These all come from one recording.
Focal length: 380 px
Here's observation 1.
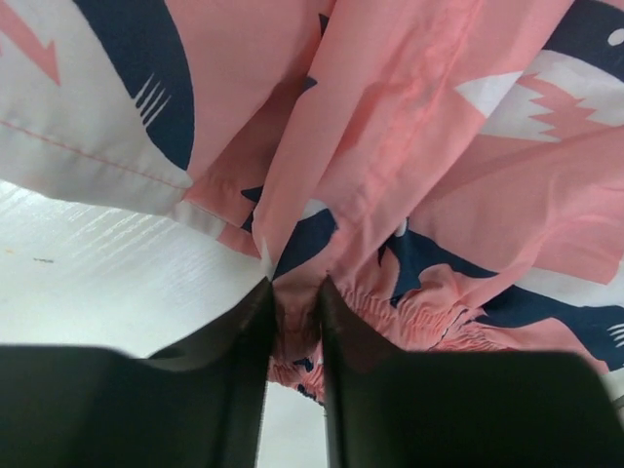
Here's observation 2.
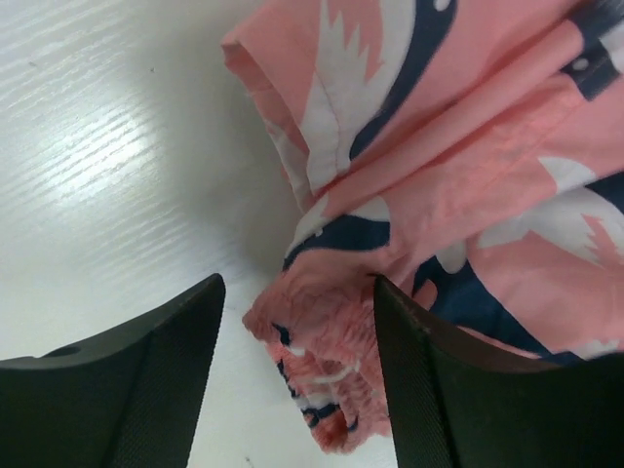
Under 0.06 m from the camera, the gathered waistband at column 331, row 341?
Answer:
No
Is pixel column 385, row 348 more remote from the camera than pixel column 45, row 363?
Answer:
Yes
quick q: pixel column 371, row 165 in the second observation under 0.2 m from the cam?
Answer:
Yes
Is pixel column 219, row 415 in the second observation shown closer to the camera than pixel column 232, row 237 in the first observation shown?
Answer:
No
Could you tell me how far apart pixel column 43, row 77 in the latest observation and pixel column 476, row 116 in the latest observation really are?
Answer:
0.148 m
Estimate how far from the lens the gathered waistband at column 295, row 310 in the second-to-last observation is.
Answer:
0.132 m
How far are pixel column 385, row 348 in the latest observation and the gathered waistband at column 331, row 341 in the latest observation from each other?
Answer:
0.036 m
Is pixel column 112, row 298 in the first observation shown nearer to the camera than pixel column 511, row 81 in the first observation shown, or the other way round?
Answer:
Pixel column 511, row 81 in the first observation shown
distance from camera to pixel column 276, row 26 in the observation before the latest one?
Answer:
0.097 m
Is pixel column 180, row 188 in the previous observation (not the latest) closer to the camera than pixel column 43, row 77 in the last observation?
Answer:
Yes
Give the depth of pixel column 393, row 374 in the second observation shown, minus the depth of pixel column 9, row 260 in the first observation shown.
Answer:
-0.038 m
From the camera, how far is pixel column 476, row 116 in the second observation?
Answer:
0.124 m
